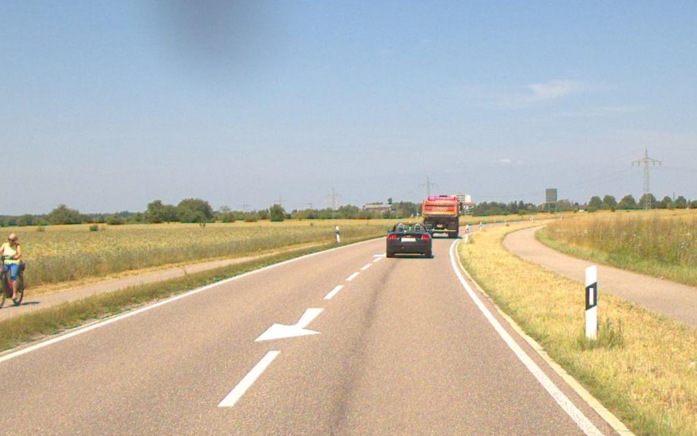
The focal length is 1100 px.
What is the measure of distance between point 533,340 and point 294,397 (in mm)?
5264

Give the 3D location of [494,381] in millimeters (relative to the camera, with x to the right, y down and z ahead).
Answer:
(1382, 1481, 10400)

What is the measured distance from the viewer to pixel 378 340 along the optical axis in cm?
1379

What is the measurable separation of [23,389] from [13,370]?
1.25 metres

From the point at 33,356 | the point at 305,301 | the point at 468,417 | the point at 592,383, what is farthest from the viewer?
the point at 305,301

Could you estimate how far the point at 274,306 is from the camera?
18870 mm

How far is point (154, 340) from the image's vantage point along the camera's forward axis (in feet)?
45.0

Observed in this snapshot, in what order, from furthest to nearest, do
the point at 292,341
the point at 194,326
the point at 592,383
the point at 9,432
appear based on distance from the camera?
the point at 194,326
the point at 292,341
the point at 592,383
the point at 9,432

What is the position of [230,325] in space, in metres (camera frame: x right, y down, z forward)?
(-1.64, 1.43, 15.53)

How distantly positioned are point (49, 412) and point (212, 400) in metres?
1.30

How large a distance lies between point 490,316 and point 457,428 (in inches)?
362

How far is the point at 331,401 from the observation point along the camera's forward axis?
9.21 m

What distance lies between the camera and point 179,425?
813cm

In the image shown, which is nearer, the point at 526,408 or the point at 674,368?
the point at 526,408

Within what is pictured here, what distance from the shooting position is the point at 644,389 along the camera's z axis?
373 inches

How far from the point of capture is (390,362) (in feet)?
37.9

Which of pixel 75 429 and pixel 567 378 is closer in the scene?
pixel 75 429

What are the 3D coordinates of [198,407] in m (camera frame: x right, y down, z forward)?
(-1.20, 1.44, 8.87)

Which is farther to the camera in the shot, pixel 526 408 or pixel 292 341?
pixel 292 341

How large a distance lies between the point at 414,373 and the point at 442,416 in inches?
93.2

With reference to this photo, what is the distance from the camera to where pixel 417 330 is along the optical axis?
14991 mm

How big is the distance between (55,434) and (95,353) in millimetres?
4455

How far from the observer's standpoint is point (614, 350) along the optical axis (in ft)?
39.2
